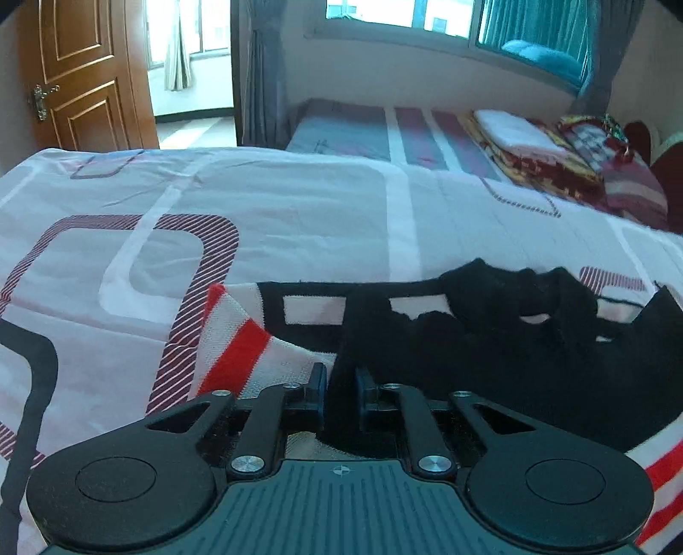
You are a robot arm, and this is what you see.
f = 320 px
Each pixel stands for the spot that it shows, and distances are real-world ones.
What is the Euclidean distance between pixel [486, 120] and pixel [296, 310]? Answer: 1.455 m
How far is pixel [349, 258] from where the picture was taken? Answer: 0.243 m
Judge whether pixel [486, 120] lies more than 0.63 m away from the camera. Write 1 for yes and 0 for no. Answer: 1
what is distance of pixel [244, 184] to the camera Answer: 0.304 m
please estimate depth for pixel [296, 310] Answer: 0.193 m
